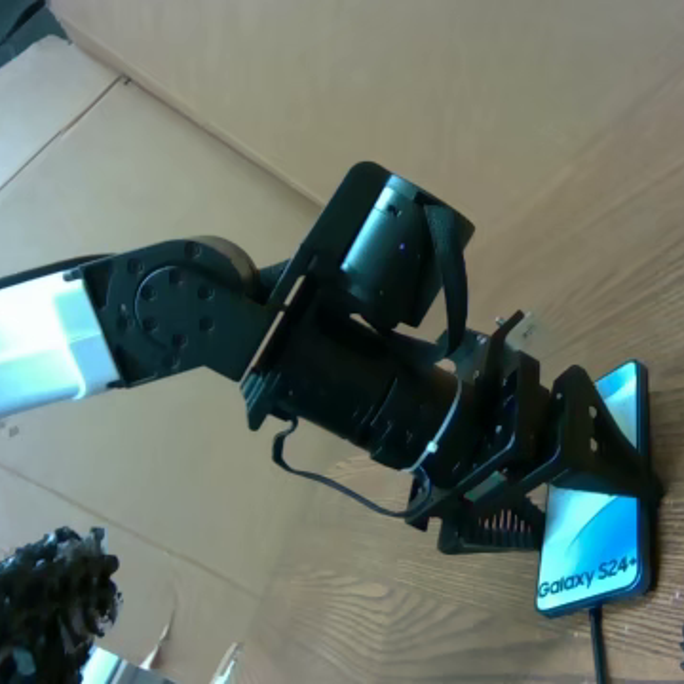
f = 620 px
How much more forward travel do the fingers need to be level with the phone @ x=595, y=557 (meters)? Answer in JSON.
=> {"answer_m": 0.175}
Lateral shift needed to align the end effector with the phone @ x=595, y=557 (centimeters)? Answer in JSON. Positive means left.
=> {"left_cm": -9.8}
